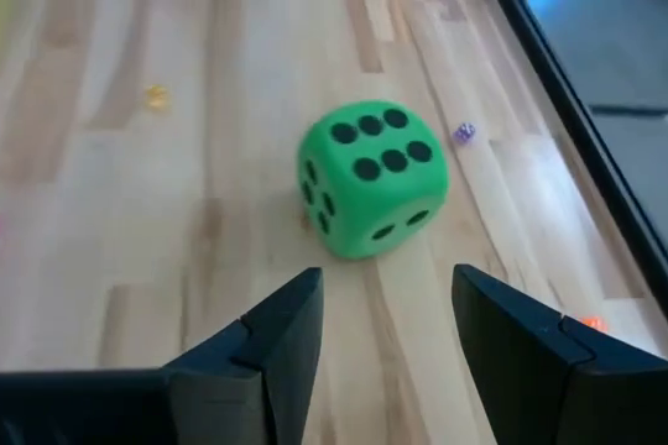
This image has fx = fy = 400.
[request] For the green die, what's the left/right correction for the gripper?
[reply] Left: 0.2 cm.
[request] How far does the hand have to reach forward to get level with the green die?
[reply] Around 13.4 cm.
